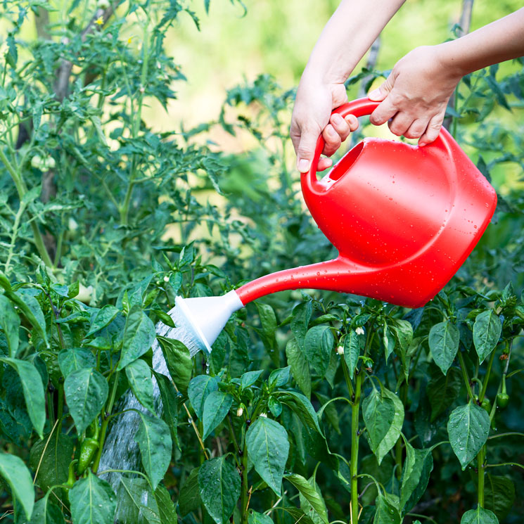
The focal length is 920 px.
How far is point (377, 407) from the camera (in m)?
1.120
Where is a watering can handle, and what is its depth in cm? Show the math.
Position in the image: (358, 112)
Opposite edges: (302, 175), (444, 129)
Span in pixels = sqrt((444 - 302)^2 + (175 - 129)^2) = 149 px
True span: about 18.6 cm
Depth = focal length * true span / span in pixels = 920 * 18.6 / 149 = 114.8 cm
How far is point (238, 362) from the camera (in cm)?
121.0
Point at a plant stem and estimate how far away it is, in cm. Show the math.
Position in the image: (105, 423)
Opposite edges: (93, 473), (117, 371)
Span in pixels = sqrt((117 - 93)^2 + (473 - 371)^2) = 105 px
True span: about 11.4 cm
Depth = focal length * true span / span in pixels = 920 * 11.4 / 105 = 99.9 cm
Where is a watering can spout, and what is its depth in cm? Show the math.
Position in the image: (223, 306)
Opposite edges: (175, 324), (368, 268)
Span in pixels = sqrt((368 - 175)^2 + (324 - 268)^2) = 201 px
True span: about 24.3 cm
Depth = focal length * true span / span in pixels = 920 * 24.3 / 201 = 111.2 cm
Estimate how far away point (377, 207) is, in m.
1.098
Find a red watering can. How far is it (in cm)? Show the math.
Position in the image: (379, 225)
Opposite edges: (193, 323), (477, 171)
Span in pixels = sqrt((477 - 193)^2 + (323 - 171)^2) = 322 px
True span: about 38.9 cm
Depth = focal length * true span / span in pixels = 920 * 38.9 / 322 = 111.1 cm
